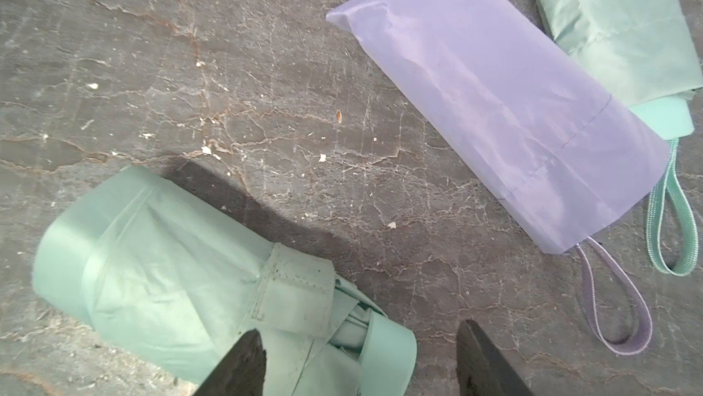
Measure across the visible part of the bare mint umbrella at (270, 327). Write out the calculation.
Physical size ≈ 15.4 cm
Edges: (56, 220), (404, 394)
Size in the image = √((404 − 56)² + (394 − 220)²) = 389 px
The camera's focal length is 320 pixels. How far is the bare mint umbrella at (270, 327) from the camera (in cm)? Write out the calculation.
Distance from the camera = focal length × physical size / size in the image = 320 × 15.4 / 389 = 12.7 cm
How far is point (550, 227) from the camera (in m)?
0.161
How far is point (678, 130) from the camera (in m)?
0.178
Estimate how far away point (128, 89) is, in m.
0.179
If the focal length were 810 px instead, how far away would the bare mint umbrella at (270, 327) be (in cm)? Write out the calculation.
Distance from the camera = focal length × physical size / size in the image = 810 × 15.4 / 389 = 32.1 cm
